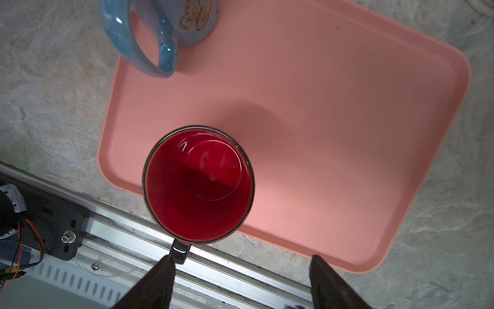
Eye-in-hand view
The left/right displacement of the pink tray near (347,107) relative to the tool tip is 5 in right.
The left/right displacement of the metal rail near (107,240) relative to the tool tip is 7 in left.
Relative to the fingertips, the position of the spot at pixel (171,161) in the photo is higher.
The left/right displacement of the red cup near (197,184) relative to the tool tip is 2 in left.
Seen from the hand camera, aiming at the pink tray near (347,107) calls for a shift up.
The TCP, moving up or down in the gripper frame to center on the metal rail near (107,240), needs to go 4 in down.
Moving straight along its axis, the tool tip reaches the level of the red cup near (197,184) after 5 in.
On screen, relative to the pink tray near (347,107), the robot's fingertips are lower.
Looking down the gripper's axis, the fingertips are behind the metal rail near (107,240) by 5 in.
